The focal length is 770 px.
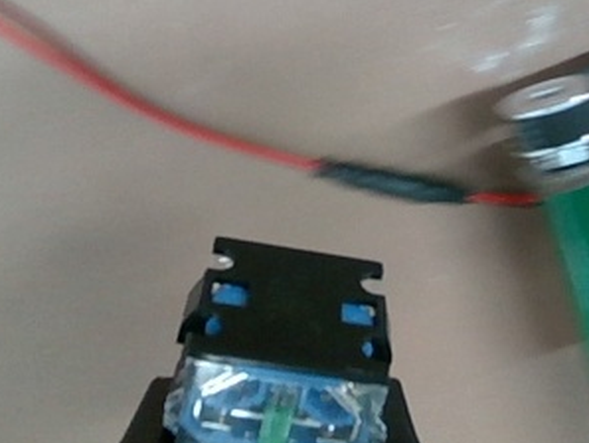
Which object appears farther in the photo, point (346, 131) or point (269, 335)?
point (346, 131)

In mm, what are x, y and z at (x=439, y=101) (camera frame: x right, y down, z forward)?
(55, -46, 286)

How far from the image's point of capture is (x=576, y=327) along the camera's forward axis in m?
0.32

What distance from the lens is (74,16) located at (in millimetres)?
276

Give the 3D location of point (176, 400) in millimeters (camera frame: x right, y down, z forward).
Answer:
(-19, 29, 131)

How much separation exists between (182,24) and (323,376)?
185 millimetres

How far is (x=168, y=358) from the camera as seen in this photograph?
33.0 centimetres

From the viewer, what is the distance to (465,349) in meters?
0.33

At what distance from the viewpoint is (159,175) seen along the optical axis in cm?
29.8

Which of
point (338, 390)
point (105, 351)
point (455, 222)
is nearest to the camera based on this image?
point (338, 390)

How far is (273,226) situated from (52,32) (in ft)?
0.36

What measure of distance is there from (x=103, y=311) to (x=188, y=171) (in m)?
0.07

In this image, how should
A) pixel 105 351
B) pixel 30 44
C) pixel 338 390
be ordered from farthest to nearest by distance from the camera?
pixel 105 351 > pixel 30 44 > pixel 338 390

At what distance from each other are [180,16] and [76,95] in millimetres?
50

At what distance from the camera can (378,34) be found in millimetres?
277

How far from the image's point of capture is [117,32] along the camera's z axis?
0.911ft

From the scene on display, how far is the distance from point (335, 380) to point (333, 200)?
180 millimetres

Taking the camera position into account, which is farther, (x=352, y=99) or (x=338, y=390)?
(x=352, y=99)

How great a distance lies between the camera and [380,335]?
134mm

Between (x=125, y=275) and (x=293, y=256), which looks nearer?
(x=293, y=256)

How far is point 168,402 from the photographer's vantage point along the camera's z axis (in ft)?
0.43

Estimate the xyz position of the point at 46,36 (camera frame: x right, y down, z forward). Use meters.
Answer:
(-0.091, -0.068, 0.278)

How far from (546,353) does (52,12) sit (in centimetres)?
24.1
